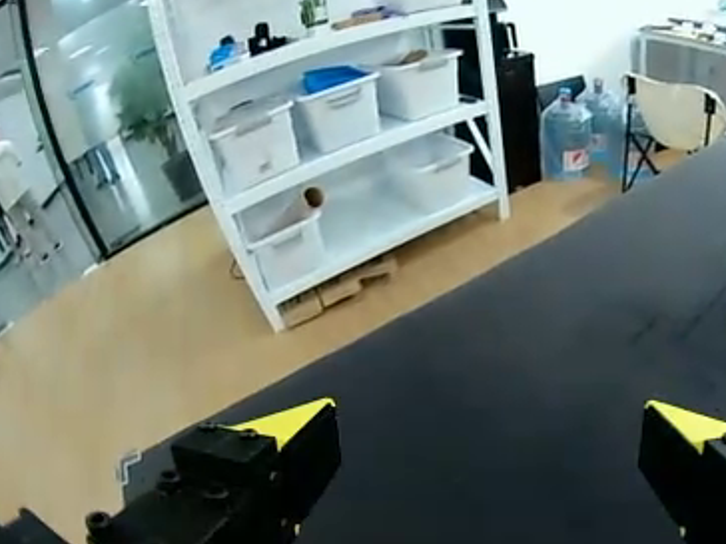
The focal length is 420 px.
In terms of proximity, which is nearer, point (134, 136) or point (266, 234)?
point (266, 234)

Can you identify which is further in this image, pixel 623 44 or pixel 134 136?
pixel 134 136

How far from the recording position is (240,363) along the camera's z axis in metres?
1.545

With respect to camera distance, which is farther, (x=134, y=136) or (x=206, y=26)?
(x=134, y=136)

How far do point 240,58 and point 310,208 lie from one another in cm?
56.9

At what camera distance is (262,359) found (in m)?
1.527

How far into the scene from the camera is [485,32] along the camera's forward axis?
1342 mm

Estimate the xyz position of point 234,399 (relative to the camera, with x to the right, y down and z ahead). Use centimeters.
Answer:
(-47.9, 44.2, 140.7)

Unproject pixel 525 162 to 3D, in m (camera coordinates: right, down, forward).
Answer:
(0.764, -0.532, 1.857)

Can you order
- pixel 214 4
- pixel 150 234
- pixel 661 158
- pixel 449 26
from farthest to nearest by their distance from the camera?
pixel 150 234, pixel 661 158, pixel 449 26, pixel 214 4

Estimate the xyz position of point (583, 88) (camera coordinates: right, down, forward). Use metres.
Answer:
(1.237, -1.097, 2.047)

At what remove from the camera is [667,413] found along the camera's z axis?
0.263 ft

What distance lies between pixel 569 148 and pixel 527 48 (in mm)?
643

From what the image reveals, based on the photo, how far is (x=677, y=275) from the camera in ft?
1.196

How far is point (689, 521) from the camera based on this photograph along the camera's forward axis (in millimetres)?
59

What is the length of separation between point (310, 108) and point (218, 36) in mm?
619

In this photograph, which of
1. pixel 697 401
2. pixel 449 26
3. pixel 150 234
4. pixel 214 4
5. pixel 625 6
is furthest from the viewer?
pixel 150 234

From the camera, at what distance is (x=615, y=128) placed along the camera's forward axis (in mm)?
1667

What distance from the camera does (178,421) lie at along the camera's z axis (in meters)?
1.383

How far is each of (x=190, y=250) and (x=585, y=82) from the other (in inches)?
101.51

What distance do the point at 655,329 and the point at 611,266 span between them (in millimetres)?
110

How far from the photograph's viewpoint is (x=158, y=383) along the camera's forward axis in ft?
5.138

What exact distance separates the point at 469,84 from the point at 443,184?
18.33 inches
